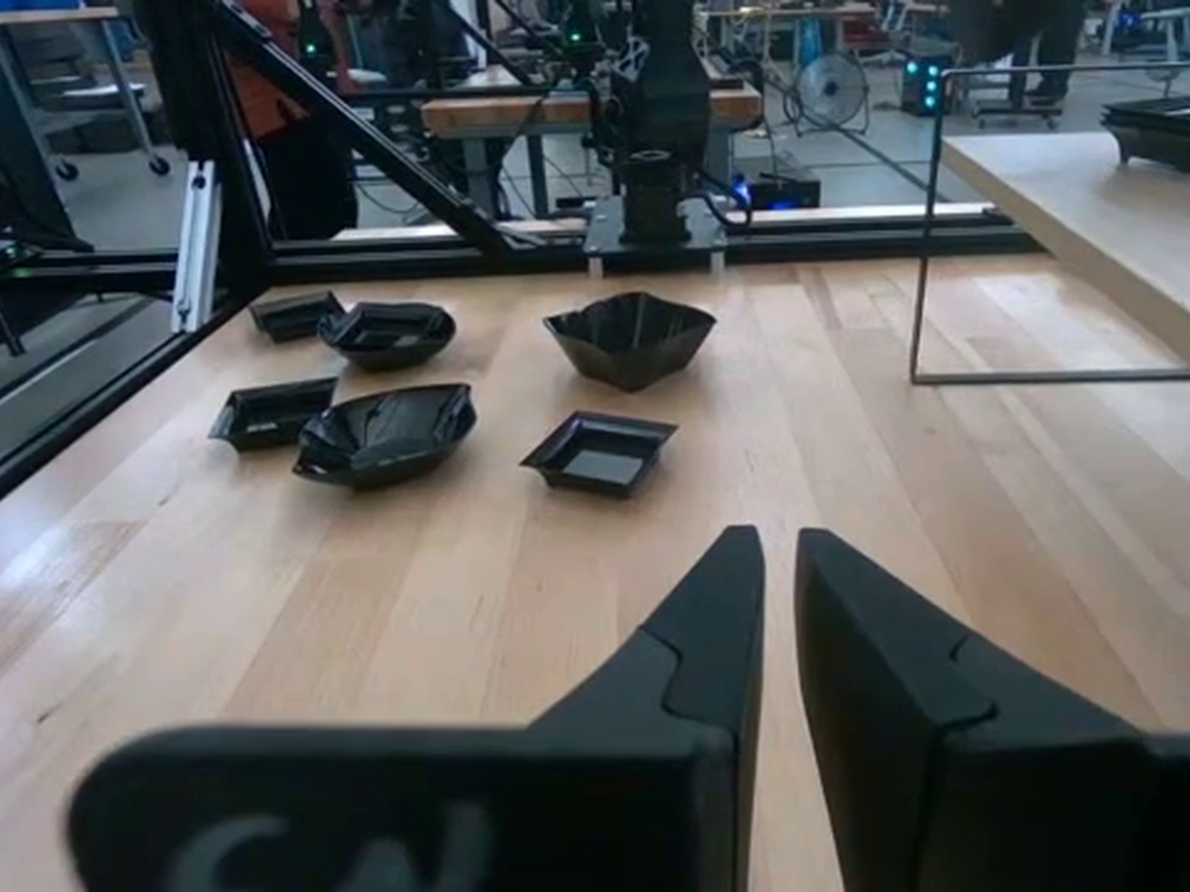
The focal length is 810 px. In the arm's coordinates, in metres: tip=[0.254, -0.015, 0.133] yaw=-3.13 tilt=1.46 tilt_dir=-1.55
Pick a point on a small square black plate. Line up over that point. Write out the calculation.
Small square black plate: at (596, 457)
Where the gripper would land: below the picture
Gap right in the picture ≈ -0.072 m
Gap up in the picture ≈ 0.300 m
Picture right, in the arm's axes = (cos(yaw), sin(yaw)) = (cos(-3.13), sin(-3.13)) = (-1.000, -0.012)
Picture up, in the arm's axes = (-sin(yaw), cos(yaw)) = (0.012, -1.000)
Move = gap right * picture right + gap up * picture up = -0.072 * (-1.000, -0.012) + 0.300 * (0.012, -1.000) = (0.076, -0.299) m
Target = tip + move = (0.254, -0.015) + (0.076, -0.299) = (0.330, -0.314) m
Length of the move = sqrt(0.076^2 + (-0.299)^2) = 0.309 m
Already lined up (within 0.02 m)? 0.309 >= 0.02, so no
